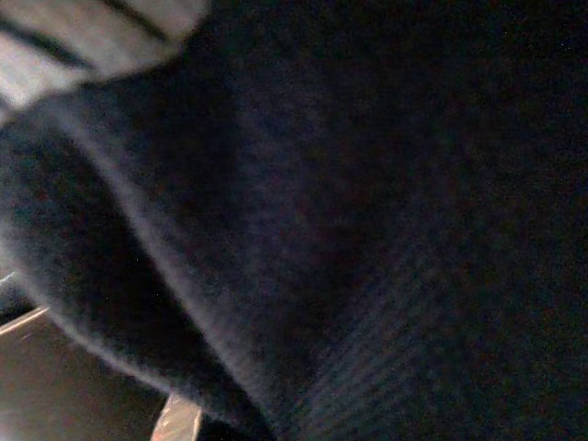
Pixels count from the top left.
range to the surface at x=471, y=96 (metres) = 0.077
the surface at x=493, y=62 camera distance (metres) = 0.077
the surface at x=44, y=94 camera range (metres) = 0.070
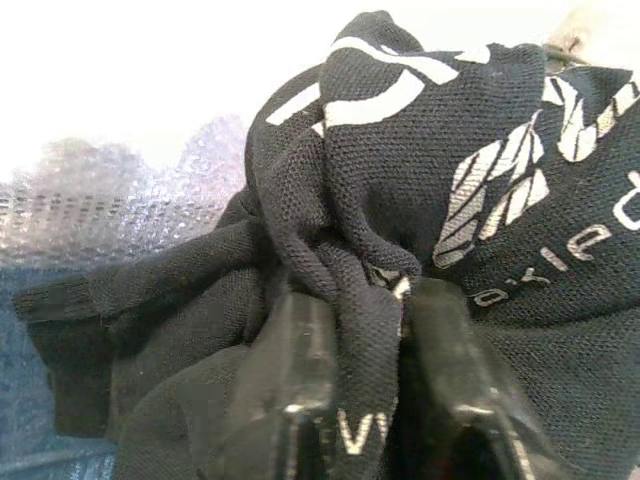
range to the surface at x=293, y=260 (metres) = 0.074
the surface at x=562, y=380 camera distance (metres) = 0.079
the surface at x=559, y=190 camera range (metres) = 0.076
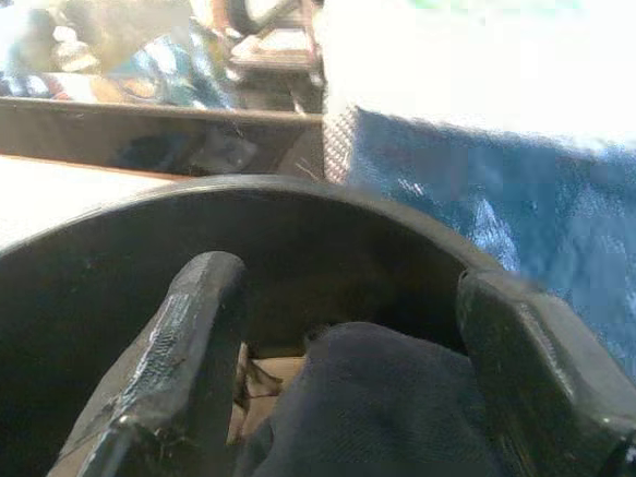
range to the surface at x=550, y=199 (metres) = 0.276
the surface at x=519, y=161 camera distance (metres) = 0.265
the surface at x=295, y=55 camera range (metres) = 0.493
